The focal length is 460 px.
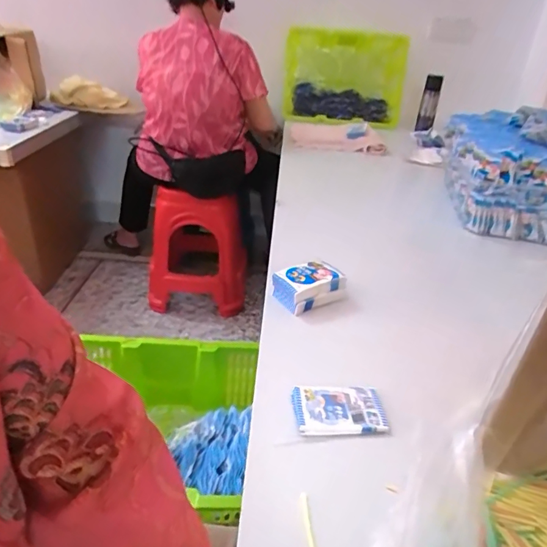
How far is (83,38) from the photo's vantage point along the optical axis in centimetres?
164.3

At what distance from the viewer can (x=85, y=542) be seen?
10.92 inches

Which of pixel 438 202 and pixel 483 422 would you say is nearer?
pixel 483 422

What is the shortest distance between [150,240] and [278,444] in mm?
1617

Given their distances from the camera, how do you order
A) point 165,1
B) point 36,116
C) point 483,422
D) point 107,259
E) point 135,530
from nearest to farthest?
point 135,530 → point 483,422 → point 165,1 → point 36,116 → point 107,259

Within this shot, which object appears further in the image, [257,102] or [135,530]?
[257,102]

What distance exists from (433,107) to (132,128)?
1179mm

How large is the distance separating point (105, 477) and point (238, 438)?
58.0cm

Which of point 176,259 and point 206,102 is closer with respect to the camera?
point 206,102

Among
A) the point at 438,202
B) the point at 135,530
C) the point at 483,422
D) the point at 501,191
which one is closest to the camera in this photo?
the point at 135,530

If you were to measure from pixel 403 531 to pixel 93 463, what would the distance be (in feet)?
0.831

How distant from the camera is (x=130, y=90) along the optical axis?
63.49 inches

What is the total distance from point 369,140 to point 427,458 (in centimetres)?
123.9

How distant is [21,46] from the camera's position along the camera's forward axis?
156.1cm

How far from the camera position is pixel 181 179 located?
146.8 centimetres

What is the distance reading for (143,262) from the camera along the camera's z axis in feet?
6.514

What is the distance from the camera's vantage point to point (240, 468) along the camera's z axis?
77.3cm

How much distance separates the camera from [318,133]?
1.600 meters

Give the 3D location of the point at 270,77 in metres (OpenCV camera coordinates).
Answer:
(-0.011, -0.769, 1.804)

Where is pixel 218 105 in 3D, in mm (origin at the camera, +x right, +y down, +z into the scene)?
(-163, -502, 1375)

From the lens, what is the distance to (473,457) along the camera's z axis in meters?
0.422

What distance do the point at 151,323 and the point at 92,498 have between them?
1.546 metres

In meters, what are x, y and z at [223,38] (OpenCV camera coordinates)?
(-0.142, -0.668, 1.310)
